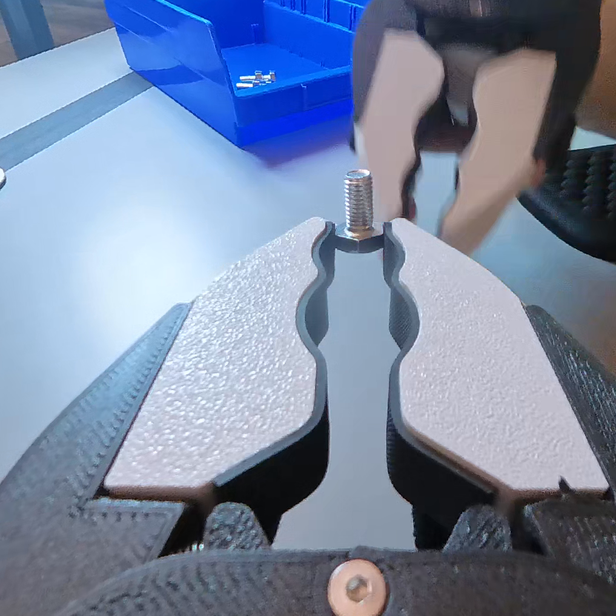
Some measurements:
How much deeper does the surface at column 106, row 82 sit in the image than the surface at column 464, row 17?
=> roughly 36.8 cm
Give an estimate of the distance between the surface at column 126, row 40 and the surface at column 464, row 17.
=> roughly 46.9 cm
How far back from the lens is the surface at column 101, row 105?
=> roughly 48.7 cm
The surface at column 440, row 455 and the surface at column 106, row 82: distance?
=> roughly 59.2 cm
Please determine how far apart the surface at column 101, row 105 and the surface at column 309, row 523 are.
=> roughly 45.5 cm
